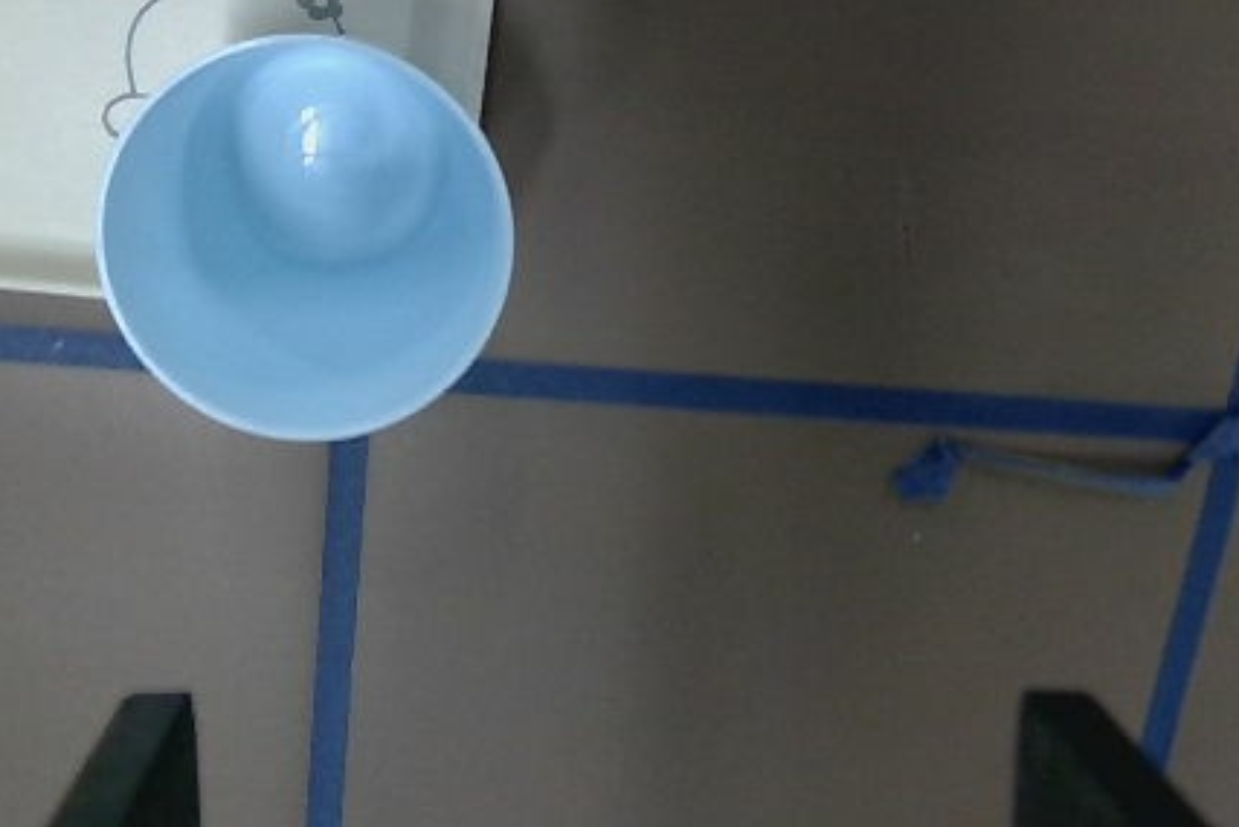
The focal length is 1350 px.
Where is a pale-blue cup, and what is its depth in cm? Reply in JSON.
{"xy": [306, 236], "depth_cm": 32.6}
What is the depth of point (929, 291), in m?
0.348
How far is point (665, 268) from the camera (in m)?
0.342
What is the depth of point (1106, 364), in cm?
35.6
